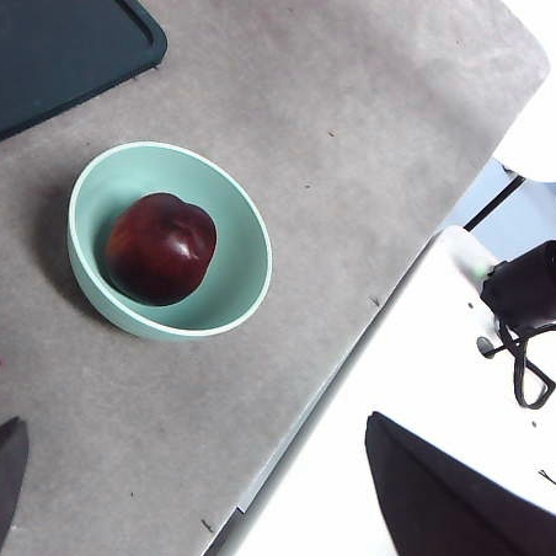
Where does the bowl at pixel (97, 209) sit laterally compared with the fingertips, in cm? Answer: For the bowl at pixel (97, 209): 6 cm to the left.
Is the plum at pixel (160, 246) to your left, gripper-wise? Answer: Yes
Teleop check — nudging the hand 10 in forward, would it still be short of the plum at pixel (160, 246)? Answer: No
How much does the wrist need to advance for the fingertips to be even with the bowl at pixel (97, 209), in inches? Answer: 9 in more.
